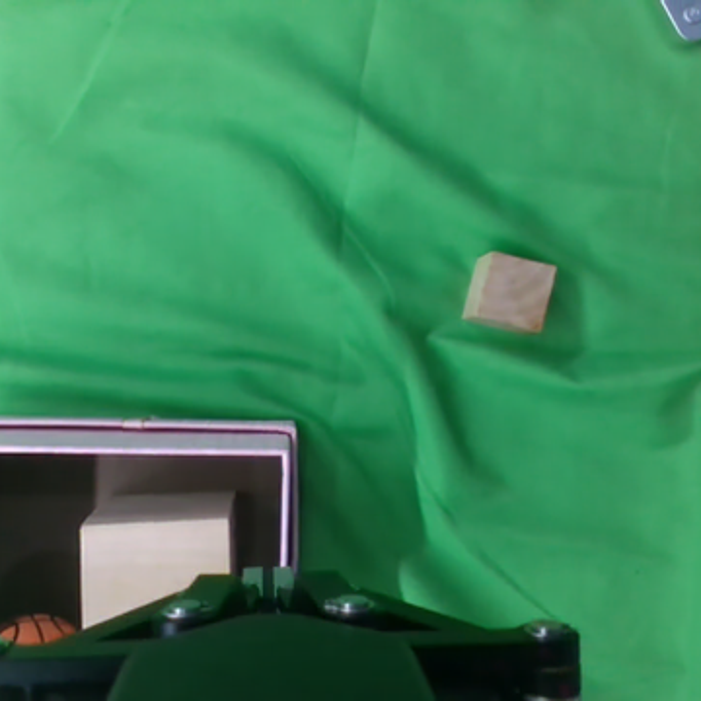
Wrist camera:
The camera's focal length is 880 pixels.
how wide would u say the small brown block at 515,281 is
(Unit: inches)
About 1.4 in

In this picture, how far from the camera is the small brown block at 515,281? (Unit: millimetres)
About 399 mm

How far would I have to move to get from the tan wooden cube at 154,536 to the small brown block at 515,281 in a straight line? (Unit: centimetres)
About 19.4 cm

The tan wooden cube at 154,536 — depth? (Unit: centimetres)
About 35.9 cm

